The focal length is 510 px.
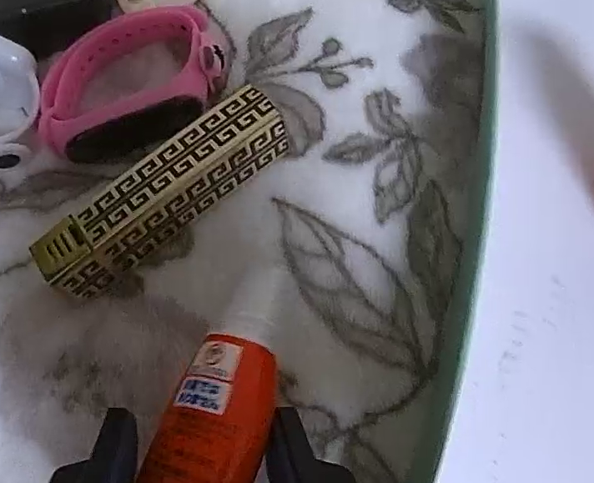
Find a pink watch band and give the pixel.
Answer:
(137,93)

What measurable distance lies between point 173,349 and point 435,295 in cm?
7.5

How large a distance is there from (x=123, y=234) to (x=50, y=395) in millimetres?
53

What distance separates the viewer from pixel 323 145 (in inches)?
6.21

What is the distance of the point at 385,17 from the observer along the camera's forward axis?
0.578 feet

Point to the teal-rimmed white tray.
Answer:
(479, 168)

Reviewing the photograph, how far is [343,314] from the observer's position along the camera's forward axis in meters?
0.14

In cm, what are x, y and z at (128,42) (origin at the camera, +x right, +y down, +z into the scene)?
(-5.7, -7.3, 16.8)

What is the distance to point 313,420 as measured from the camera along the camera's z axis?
130mm

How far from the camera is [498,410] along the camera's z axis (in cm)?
12.8

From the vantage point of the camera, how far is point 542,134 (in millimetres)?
156

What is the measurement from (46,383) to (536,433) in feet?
0.47

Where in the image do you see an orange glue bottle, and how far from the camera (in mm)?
[208, 451], 99 mm

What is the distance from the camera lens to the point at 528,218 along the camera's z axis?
14.6 centimetres

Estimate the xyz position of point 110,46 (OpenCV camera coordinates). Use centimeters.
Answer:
(-6.3, -7.1, 16.5)

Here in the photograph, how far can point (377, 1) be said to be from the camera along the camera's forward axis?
17.9cm

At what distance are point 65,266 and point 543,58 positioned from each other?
0.18 meters

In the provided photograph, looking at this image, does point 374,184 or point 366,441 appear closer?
point 366,441
